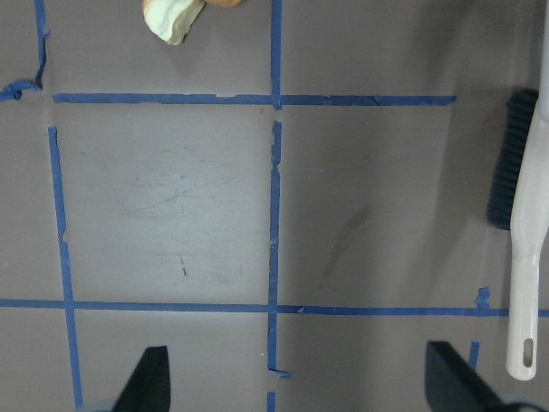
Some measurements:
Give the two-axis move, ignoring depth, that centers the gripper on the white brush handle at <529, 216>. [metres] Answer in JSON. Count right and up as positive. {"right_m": 0.240, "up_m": 0.019}
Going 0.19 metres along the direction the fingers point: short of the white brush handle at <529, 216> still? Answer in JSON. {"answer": true}
